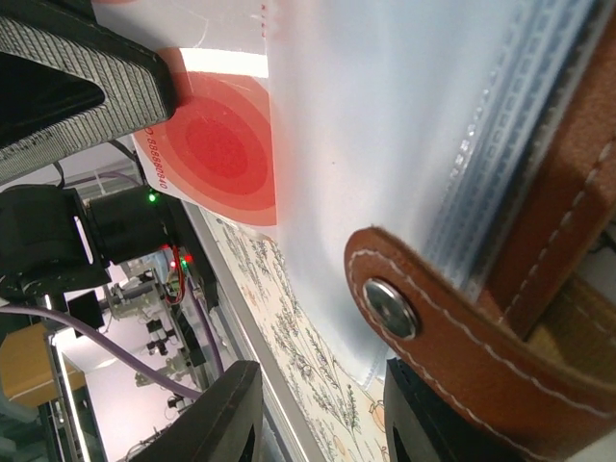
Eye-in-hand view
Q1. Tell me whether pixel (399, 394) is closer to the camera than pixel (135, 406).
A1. Yes

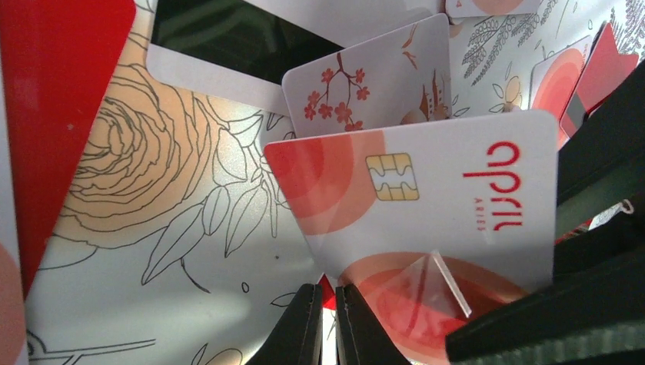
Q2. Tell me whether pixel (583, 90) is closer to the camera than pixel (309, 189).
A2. No

